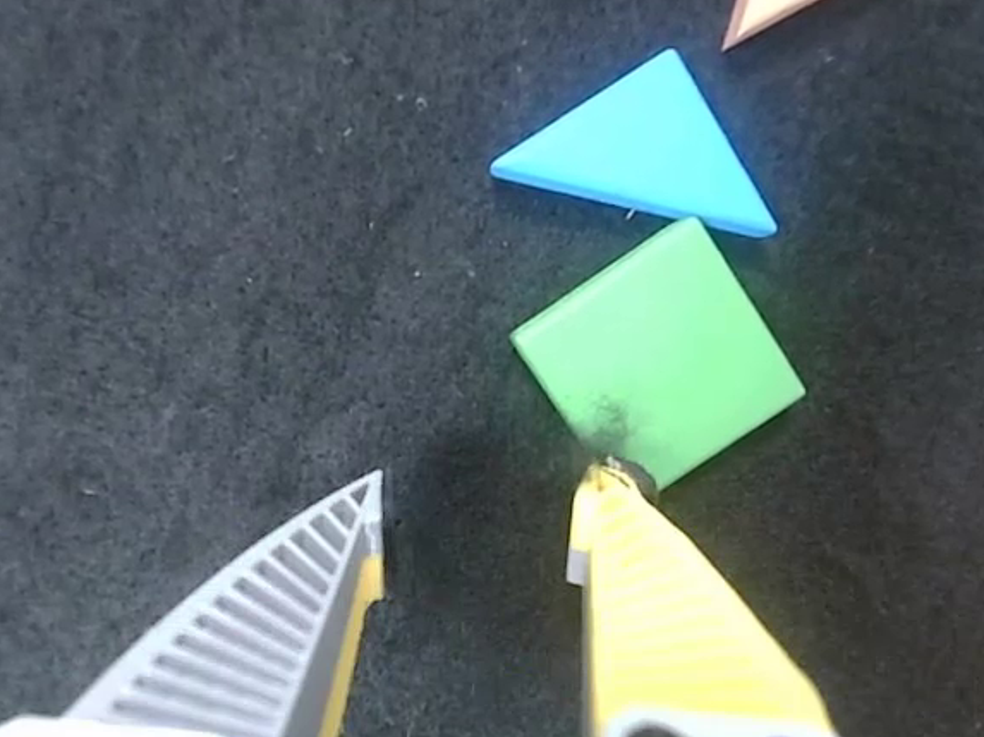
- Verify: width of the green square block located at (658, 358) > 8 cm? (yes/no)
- No
